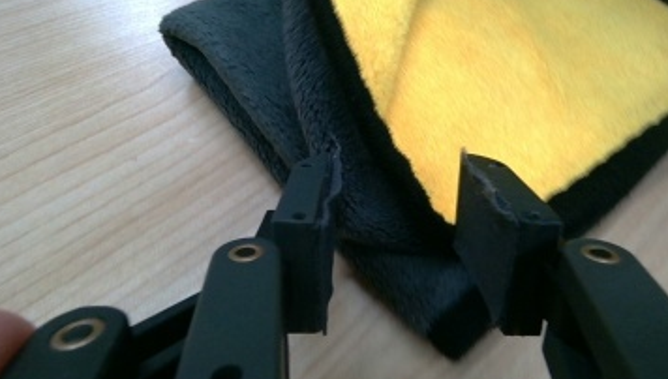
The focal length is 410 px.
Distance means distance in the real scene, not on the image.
how far pixel <182, 246> from pixel <622, 72>
17.5 centimetres

I'd like the distance from the camera to pixel <486, 342>.
11.4 centimetres

Measure how far pixel <531, 366> and pixel <402, 17> are from each other.
12.4 centimetres

Which one is more distant from the lens: pixel <329, 169> or pixel <402, 17>?
pixel <402, 17>

Give the depth of pixel <182, 246> relative to the camera.
12.8 centimetres

How far is pixel <622, 72> from where the picture was taken?
15.3 centimetres

Tell me how far into the scene pixel <531, 366> sits, measured from the camera.
11.1 centimetres

Report the depth value at pixel <351, 259>.
12.3 centimetres

